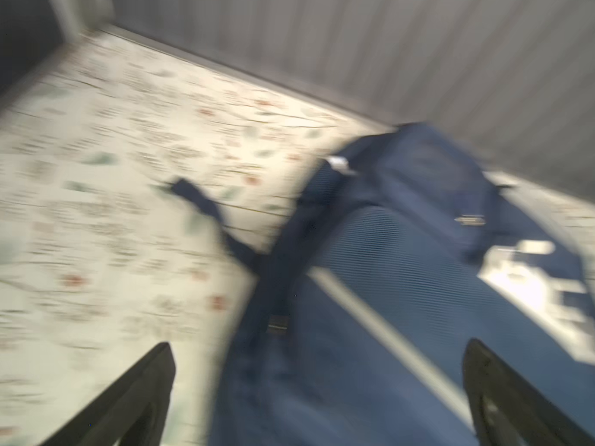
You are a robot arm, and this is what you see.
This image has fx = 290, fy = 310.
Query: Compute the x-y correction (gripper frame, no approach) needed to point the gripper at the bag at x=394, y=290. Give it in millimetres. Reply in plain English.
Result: Move the gripper 62 mm to the right and 77 mm down.
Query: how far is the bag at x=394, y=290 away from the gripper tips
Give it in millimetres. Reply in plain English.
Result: Estimated at 145 mm.
